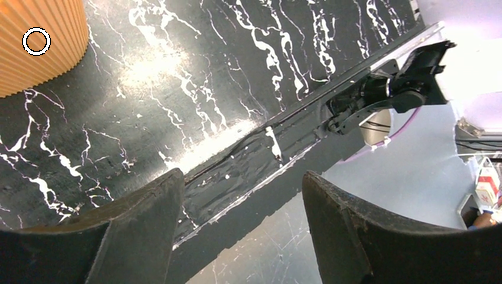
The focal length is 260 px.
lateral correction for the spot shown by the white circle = left
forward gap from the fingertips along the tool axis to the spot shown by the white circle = 0.086 m
